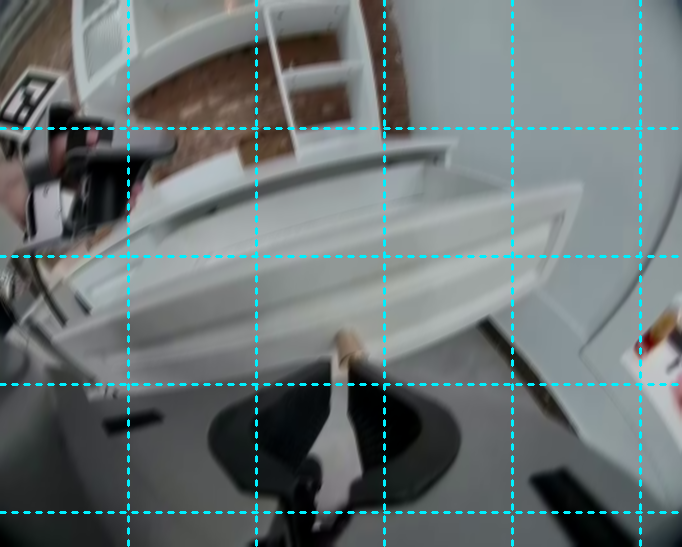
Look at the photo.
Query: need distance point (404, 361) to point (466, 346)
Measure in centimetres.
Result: 28.0 centimetres
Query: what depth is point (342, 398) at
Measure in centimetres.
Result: 66.8 centimetres
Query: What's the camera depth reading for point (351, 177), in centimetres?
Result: 31.0 centimetres
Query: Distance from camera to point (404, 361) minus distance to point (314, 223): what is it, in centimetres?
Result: 40.0 centimetres
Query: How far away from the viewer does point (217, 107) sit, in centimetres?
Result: 58.7 centimetres
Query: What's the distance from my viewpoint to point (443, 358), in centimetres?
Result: 71.4 centimetres
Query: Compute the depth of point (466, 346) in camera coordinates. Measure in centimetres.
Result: 71.9 centimetres
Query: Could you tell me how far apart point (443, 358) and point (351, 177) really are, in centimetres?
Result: 77.3 centimetres
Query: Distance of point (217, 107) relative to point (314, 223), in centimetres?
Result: 82.7 centimetres
